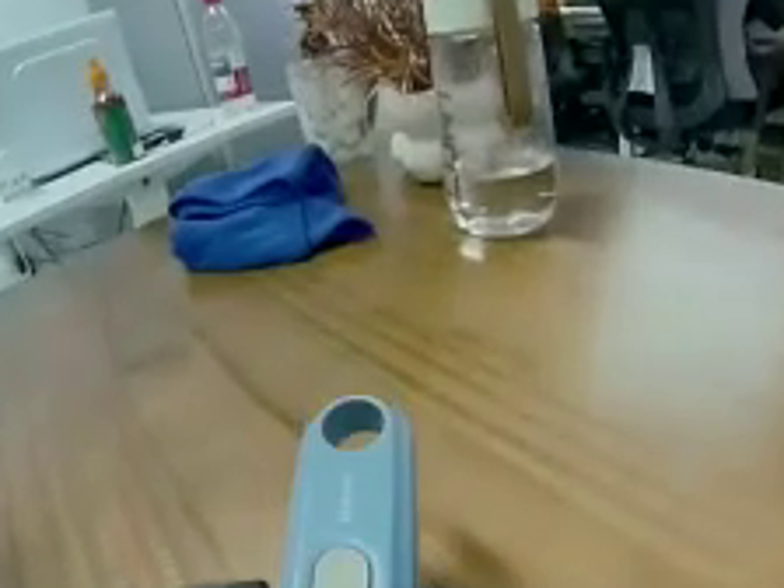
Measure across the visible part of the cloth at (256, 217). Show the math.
Physical size: about 14.6 cm
Edges: (171, 246), (341, 189)
Apparent size = sqrt((341 - 171)^2 + (246 - 189)^2) = 179 px
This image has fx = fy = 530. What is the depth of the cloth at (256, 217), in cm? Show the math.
Distance from the camera = focal length * physical size / apparent size = 530 * 14.6 / 179 = 43.2 cm
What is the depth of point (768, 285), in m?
0.239
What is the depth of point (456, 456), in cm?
19.8
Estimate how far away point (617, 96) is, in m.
1.661
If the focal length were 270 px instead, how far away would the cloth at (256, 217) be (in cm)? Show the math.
Distance from the camera = focal length * physical size / apparent size = 270 * 14.6 / 179 = 22.0 cm
